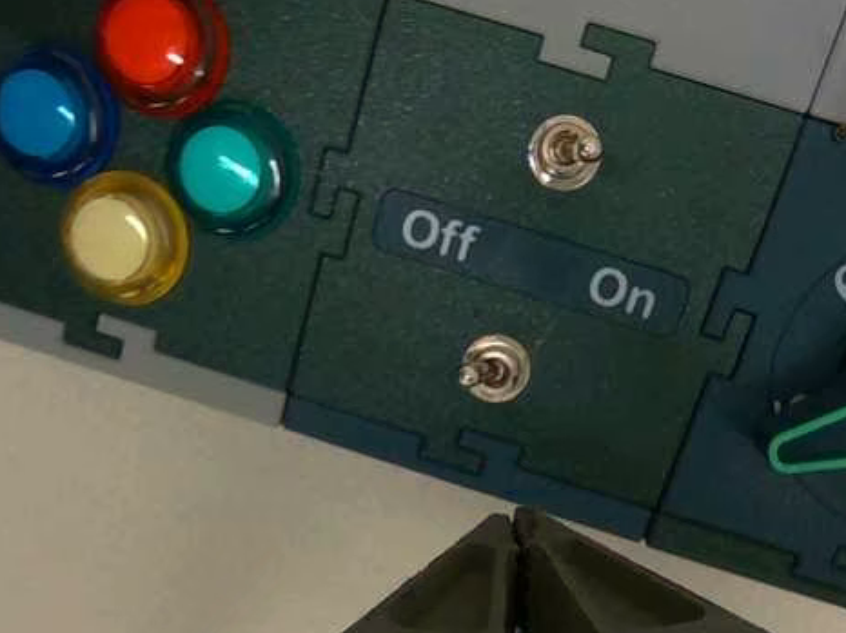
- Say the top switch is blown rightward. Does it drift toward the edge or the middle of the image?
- The edge.
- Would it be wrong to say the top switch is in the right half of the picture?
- No.
